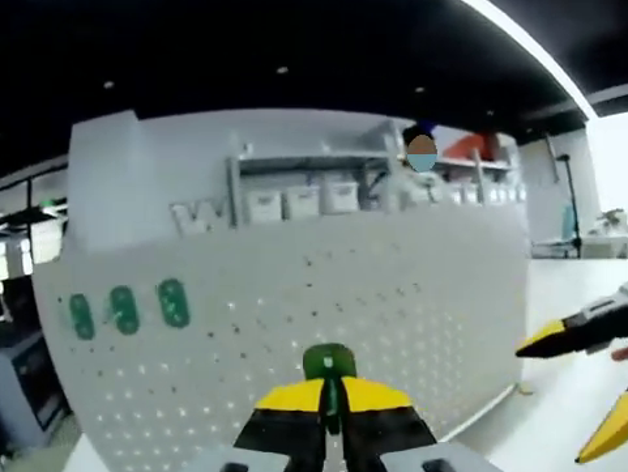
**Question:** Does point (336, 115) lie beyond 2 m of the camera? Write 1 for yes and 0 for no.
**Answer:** 1

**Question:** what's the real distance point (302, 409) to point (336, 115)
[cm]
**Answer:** 332.9

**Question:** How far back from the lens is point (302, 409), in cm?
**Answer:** 7.7

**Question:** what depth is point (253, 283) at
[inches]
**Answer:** 9.7

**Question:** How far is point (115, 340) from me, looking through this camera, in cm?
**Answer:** 19.6

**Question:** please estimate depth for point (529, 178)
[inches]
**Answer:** 149.4

